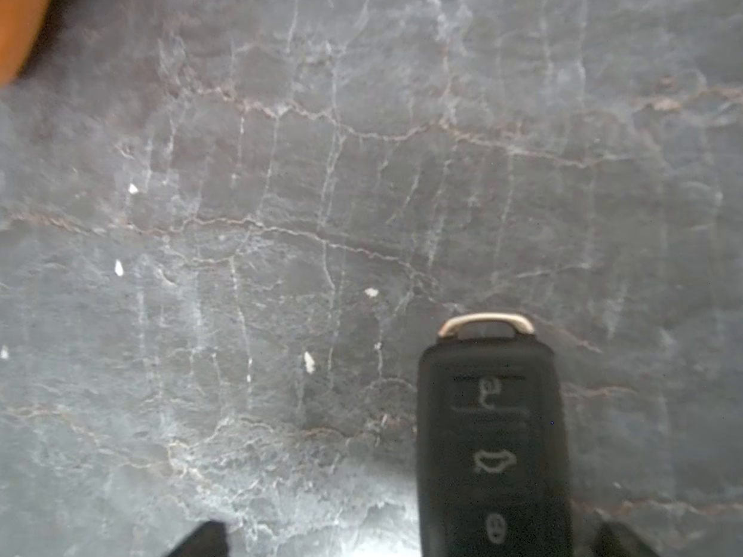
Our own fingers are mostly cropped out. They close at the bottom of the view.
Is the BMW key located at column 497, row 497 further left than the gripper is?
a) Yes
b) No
b) No

